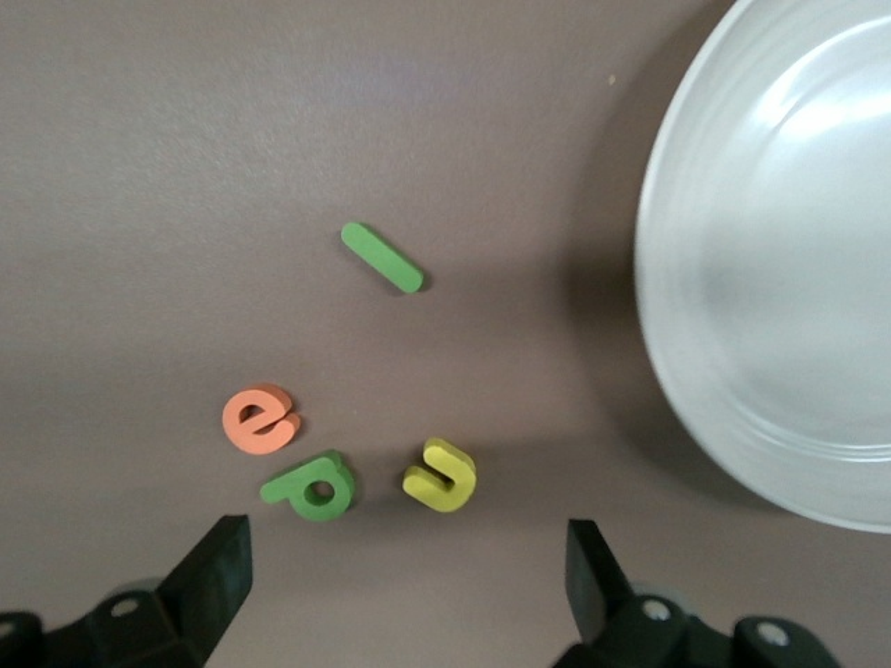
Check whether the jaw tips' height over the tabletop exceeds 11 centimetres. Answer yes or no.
no
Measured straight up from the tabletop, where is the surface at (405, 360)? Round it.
Its height is 0 centimetres.
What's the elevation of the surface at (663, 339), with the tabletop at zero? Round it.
Its height is 2 centimetres.
